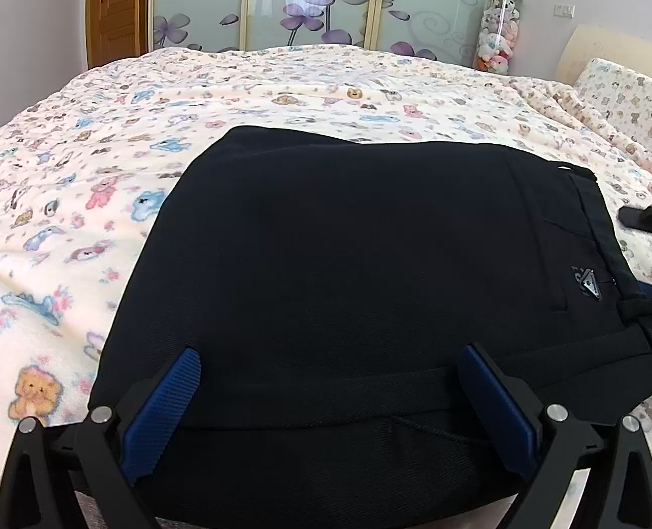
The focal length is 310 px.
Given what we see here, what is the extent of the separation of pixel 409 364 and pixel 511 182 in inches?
5.37

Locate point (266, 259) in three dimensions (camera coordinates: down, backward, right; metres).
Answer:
(-0.002, -0.129, -0.025)

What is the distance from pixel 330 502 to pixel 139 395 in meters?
0.064

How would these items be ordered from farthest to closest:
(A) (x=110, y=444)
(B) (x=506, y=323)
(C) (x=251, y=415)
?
(B) (x=506, y=323)
(C) (x=251, y=415)
(A) (x=110, y=444)

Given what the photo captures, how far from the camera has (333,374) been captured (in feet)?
0.342

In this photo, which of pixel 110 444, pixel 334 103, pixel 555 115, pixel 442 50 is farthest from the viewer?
pixel 442 50

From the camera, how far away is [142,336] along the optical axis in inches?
4.11

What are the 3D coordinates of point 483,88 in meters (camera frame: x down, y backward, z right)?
(-0.552, -0.772, 0.494)

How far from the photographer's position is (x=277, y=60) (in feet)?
2.703

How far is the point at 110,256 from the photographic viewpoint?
6.17 inches

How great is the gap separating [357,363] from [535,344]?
8.1 centimetres

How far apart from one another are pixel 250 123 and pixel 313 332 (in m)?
0.296

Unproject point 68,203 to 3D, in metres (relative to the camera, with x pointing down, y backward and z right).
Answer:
(-0.051, -0.192, -0.217)

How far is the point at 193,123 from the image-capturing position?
0.331 meters

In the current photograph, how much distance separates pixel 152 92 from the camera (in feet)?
1.407

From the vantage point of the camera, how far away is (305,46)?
95.8 cm

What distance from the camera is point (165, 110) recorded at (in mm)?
367

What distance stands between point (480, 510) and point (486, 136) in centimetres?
43.9

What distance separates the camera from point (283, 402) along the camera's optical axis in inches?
3.80

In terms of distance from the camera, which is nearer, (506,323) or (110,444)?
(110,444)

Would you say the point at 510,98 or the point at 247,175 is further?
the point at 510,98

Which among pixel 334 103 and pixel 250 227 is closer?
pixel 250 227

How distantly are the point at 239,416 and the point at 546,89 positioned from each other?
4.341ft
